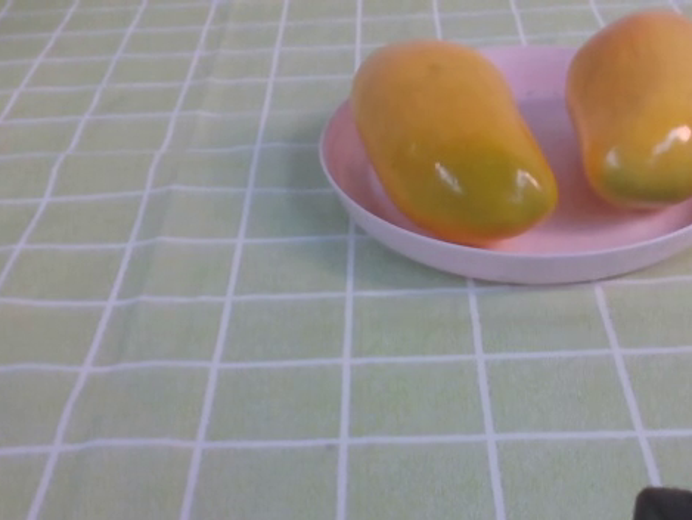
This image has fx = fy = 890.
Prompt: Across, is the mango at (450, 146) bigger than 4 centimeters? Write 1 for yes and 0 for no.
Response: 1

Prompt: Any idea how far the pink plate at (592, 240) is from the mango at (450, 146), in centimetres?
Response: 7.5 centimeters

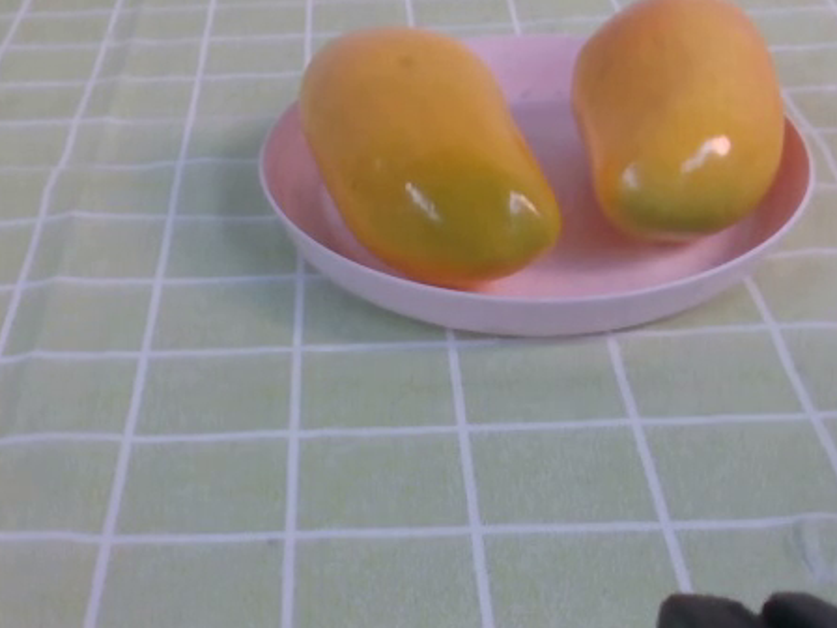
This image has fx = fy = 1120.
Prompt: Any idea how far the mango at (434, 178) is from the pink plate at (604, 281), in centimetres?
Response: 7.2 centimeters

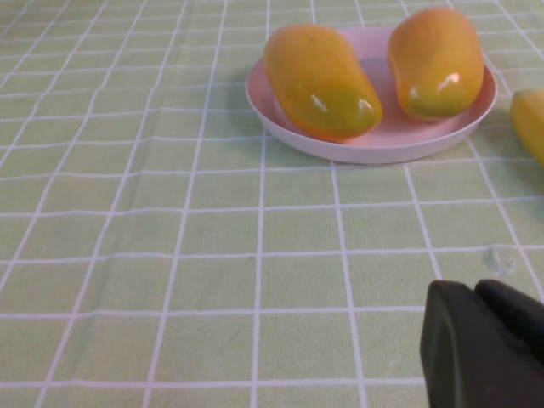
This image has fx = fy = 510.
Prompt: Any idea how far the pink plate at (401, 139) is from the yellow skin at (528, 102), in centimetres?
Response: 8.4 centimeters

